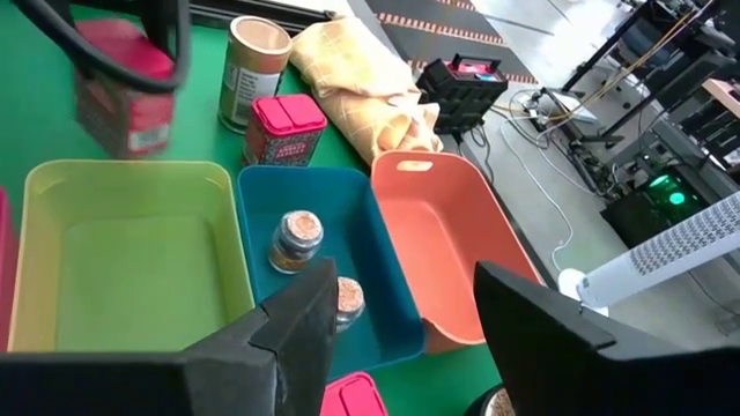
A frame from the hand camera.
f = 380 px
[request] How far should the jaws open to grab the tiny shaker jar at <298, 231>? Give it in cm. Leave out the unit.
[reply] 3.8
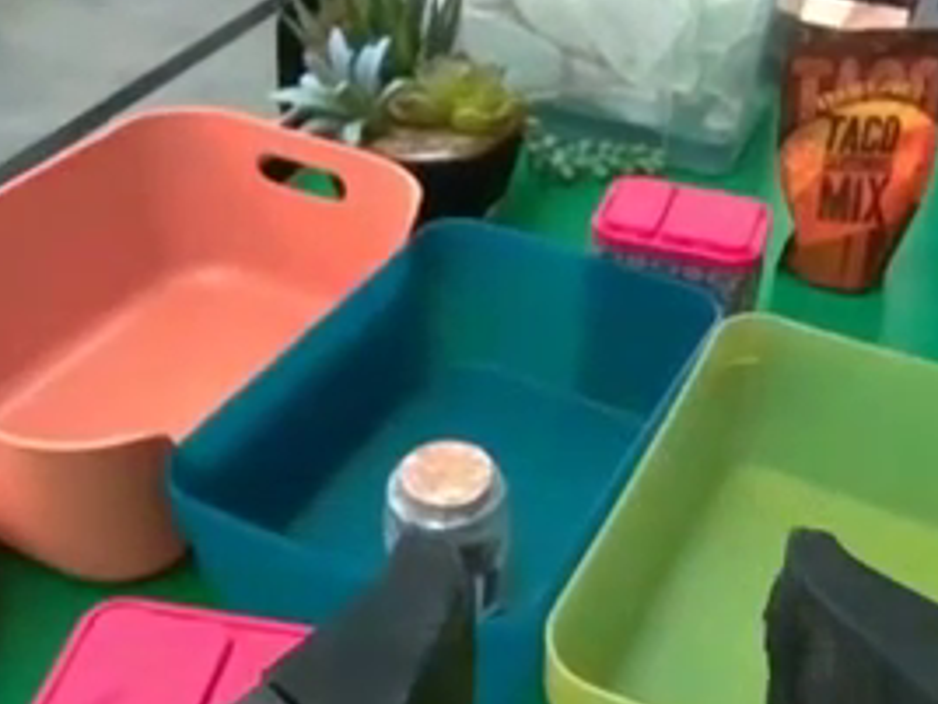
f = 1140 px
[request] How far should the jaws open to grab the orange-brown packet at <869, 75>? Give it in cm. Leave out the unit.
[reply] 7.4
